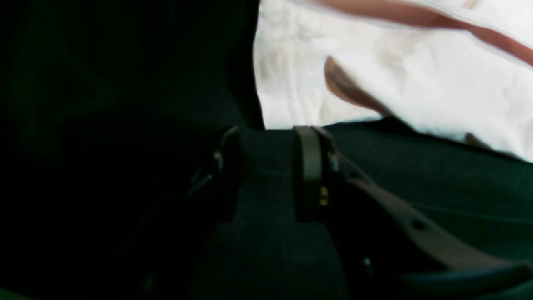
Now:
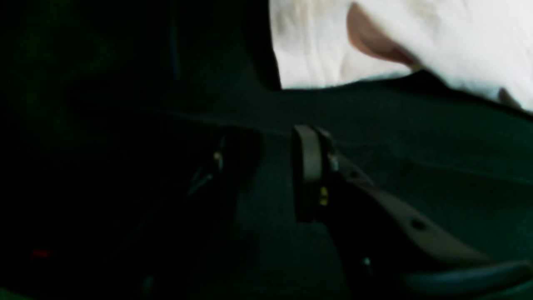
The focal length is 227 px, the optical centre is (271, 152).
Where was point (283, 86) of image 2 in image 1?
[266, 127]
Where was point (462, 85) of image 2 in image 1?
[428, 130]
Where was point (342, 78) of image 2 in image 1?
[321, 120]
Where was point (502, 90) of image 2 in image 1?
[468, 134]
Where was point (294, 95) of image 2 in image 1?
[276, 134]
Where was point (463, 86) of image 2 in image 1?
[429, 131]
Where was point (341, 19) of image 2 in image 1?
[319, 69]
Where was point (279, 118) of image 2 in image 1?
[262, 155]
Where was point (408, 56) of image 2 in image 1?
[378, 105]
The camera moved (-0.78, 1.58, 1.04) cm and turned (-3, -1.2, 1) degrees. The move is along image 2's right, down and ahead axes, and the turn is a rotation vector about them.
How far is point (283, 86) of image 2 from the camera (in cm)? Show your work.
Same point in image 1: (266, 127)
Lens distortion: small
Corrected for the turn = (266, 127) rotated by (3, 1.2, -1) degrees = (270, 115)
Parallax in y = 115 − 86 = 29 px
Pixels from centre = 115 − 152 = -37 px
Depth = (focal length × move down − pixels from centre × move ahead) / parallax = (227 × 1.58 − (-37) × 1.04) / 29 = (358.66 − (-38.48)) / 29 = 397.14 / 29 = 13.7 cm
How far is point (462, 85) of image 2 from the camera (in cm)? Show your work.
Same point in image 1: (428, 130)
Lens distortion: small
Corrected for the turn = (428, 130) rotated by (3, 1.2, -1) degrees = (436, 115)
Parallax in y = 115 − 85 = 30 px
Pixels from centre = 115 − 152 = -37 px
Depth = (focal length × move down − pixels from centre × move ahead) / parallax = (227 × 1.58 − (-37) × 1.04) / 30 = (358.66 − (-38.48)) / 30 = 397.14 / 30 = 13.2 cm
